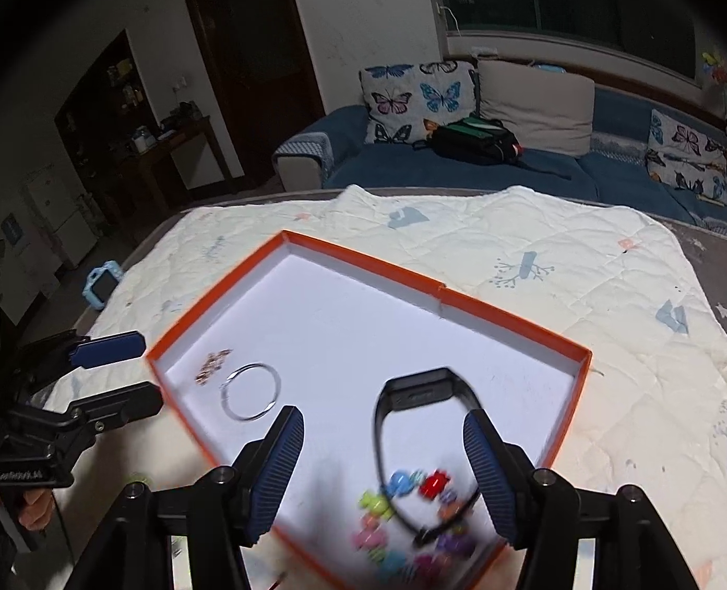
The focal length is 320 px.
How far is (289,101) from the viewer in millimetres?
1926

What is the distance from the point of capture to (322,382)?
21.9 cm

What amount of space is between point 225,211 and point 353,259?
333 millimetres

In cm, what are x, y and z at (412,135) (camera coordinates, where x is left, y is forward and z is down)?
(-23.7, 148.4, -82.1)

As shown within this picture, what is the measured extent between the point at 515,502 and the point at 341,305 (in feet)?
0.72

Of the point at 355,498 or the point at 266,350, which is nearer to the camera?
the point at 355,498

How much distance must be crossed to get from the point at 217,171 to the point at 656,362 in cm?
298.6

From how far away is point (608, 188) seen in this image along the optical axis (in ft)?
3.22

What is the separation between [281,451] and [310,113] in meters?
2.31

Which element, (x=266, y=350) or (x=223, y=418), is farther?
(x=266, y=350)

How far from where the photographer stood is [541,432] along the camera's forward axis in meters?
0.16

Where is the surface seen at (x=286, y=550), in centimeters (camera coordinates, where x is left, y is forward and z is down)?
(4.9, 14.0, 14.8)

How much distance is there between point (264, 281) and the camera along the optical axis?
1.041 ft

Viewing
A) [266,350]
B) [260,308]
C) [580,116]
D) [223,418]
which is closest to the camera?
[223,418]

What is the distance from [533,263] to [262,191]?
247.2 centimetres

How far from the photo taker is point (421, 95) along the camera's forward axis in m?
1.40

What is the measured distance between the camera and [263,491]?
7.2 centimetres

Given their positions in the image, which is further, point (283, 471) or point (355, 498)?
point (355, 498)

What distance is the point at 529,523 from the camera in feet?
0.18

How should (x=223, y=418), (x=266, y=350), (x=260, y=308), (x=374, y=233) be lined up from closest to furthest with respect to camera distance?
(x=223, y=418) < (x=266, y=350) < (x=260, y=308) < (x=374, y=233)

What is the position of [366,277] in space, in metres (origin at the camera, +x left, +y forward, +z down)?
(-0.002, 0.276, -0.015)

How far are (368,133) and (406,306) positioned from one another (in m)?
1.62

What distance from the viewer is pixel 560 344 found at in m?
0.17
